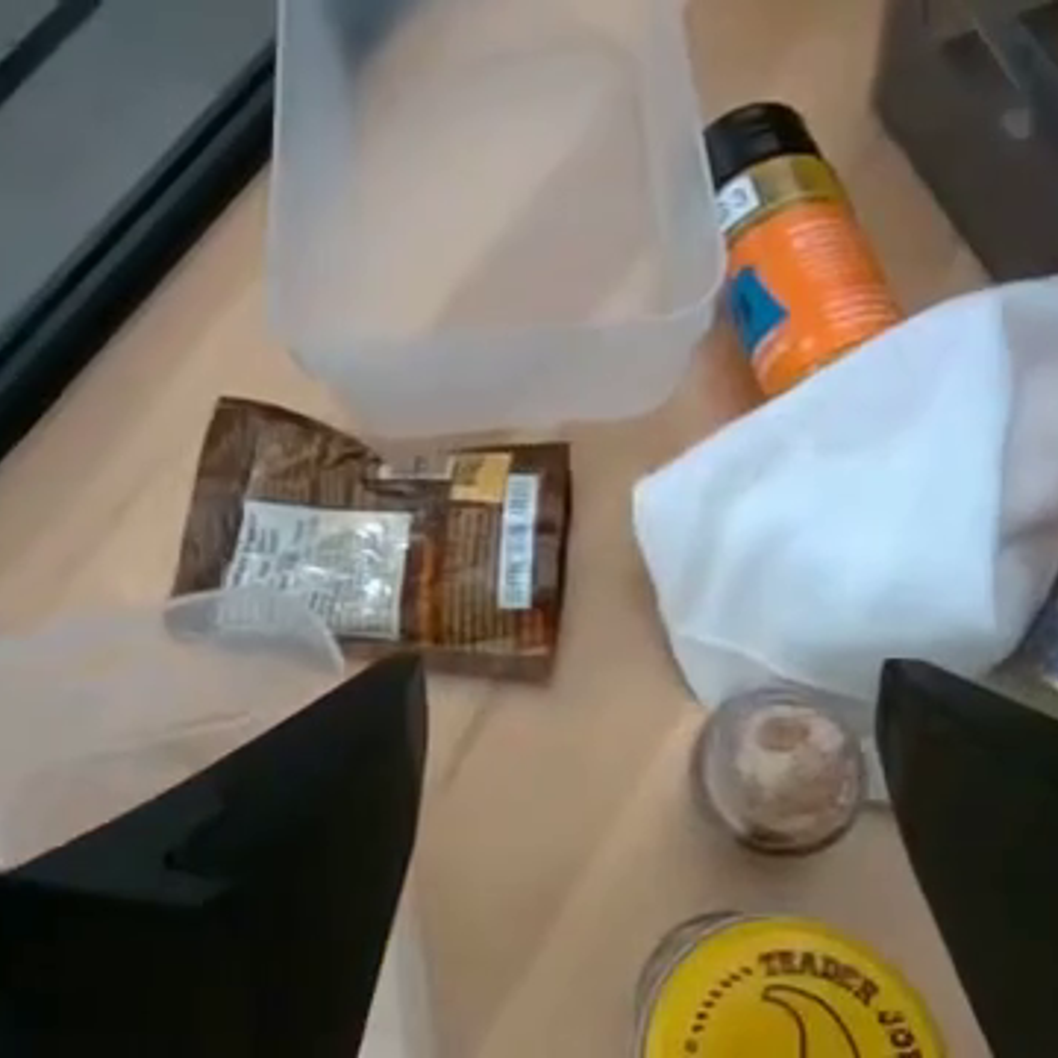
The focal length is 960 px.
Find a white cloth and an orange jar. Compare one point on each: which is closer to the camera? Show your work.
White cloth: pixel (918, 483), depth: about 22.7 cm
Orange jar: pixel (797, 216), depth: about 28.5 cm
Compare the depths: 22.7 < 28.5
Answer: white cloth
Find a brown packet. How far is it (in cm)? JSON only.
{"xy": [374, 542], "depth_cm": 29.1}
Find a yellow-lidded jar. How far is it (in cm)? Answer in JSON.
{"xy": [786, 994], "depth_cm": 15.4}
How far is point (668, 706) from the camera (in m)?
0.281
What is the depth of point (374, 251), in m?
0.348
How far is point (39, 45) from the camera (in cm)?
145.0
